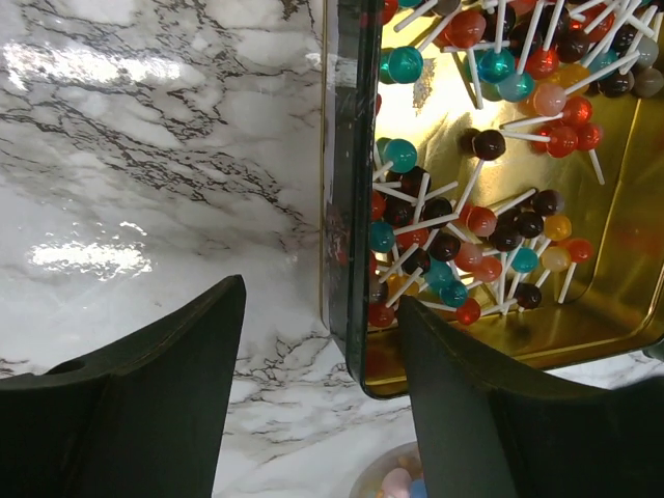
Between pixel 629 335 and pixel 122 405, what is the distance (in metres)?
0.242

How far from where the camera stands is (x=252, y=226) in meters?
0.178

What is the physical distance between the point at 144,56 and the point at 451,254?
0.498 feet

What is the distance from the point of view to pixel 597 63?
0.181 m

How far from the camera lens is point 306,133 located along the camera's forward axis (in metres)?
0.171

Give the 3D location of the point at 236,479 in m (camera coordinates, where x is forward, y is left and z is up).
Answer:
(0.223, 0.055, -0.125)

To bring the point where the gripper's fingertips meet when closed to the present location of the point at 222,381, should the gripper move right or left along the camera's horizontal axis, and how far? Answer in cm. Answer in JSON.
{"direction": "left", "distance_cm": 2.8}

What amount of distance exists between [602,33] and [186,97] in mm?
176

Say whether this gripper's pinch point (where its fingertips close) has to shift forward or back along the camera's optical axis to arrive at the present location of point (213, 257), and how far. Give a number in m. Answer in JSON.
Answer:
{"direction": "forward", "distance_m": 0.028}

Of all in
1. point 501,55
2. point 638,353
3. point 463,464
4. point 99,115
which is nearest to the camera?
point 463,464

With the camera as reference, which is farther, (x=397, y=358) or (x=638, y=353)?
(x=638, y=353)

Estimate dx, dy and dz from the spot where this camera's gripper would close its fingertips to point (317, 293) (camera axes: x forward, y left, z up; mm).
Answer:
(49, 2, 0)

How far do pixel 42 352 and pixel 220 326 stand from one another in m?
0.102

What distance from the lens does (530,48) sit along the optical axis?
0.171 meters

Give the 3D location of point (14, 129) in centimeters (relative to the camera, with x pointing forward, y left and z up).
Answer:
(14.1, 11.2, 4.4)

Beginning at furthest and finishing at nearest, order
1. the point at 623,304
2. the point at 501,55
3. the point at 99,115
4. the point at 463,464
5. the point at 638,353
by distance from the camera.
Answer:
the point at 638,353, the point at 623,304, the point at 501,55, the point at 99,115, the point at 463,464

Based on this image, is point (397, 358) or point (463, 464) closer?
point (463, 464)

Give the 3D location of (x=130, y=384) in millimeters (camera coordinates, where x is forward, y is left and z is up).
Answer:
(71, 36, -23)

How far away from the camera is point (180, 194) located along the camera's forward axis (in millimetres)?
164

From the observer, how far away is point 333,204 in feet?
0.554

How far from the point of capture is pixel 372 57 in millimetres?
117

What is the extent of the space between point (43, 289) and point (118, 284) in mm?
28

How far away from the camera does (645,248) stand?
21.4 centimetres

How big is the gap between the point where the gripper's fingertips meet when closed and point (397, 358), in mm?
58

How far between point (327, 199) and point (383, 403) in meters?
0.128

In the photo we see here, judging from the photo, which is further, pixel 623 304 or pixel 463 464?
pixel 623 304

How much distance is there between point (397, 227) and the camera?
0.183 meters
